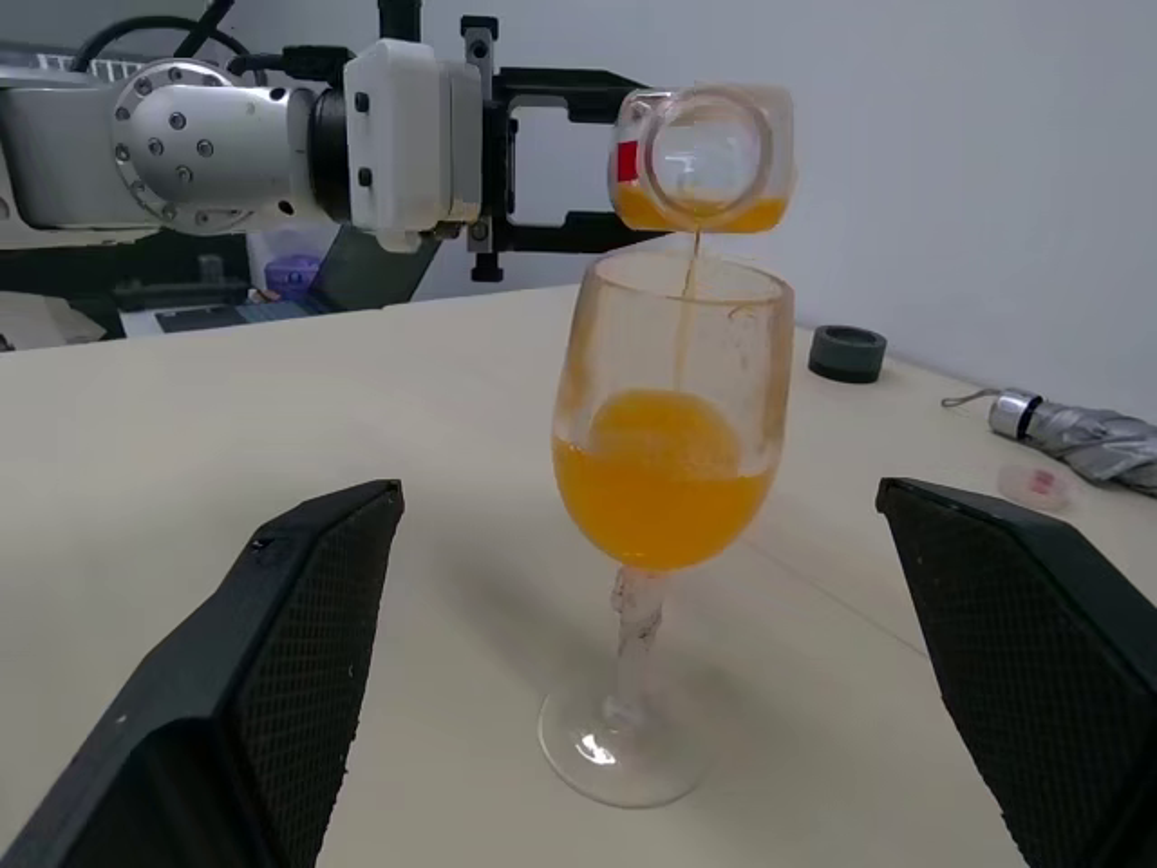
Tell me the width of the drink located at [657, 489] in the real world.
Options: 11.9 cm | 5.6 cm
5.6 cm

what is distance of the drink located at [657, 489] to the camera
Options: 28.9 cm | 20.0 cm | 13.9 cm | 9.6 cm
20.0 cm

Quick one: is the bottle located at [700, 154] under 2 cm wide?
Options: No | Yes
No

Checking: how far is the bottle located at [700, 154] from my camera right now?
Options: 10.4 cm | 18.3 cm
18.3 cm

